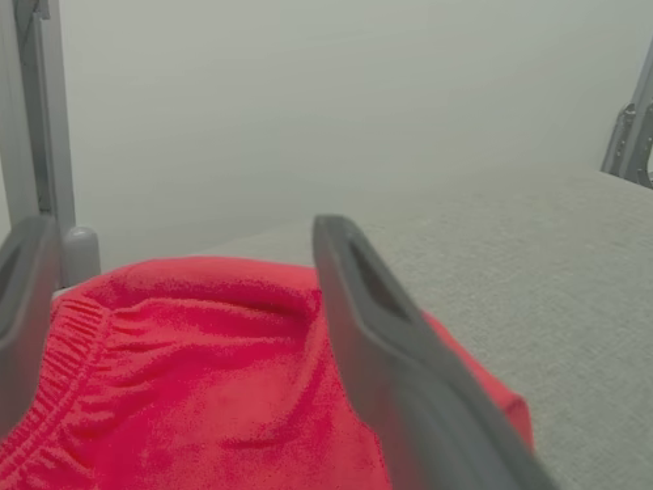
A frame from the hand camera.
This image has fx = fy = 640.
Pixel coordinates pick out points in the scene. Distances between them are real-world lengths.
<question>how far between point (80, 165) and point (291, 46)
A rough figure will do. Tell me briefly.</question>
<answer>~26 centimetres</answer>
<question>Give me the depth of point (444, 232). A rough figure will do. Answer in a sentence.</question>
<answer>That's 49 centimetres.</answer>
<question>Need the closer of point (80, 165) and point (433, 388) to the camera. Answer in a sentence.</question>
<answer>Pretty sure it's point (433, 388).</answer>
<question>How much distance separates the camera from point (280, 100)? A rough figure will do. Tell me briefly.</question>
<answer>71 centimetres from the camera.</answer>
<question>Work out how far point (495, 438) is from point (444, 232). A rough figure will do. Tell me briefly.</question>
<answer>Close to 43 centimetres.</answer>
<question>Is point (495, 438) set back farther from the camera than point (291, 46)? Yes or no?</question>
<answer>no</answer>
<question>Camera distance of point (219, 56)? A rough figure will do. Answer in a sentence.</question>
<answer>It's about 64 centimetres away.</answer>
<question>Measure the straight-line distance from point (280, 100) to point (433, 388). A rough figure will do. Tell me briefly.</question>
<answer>Estimated: 66 centimetres.</answer>
